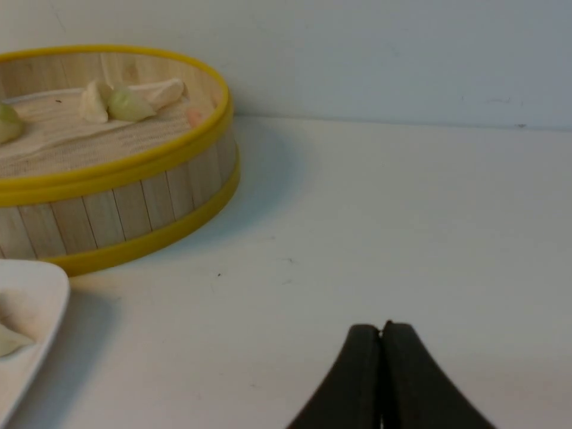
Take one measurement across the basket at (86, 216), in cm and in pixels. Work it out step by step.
True size ≈ 17.7 cm
Opposite edges: (7, 160), (238, 160)
Size in pixels = 238 − 7 = 231 px
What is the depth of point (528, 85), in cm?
54.2
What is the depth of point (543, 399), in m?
0.29
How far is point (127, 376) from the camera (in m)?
0.29
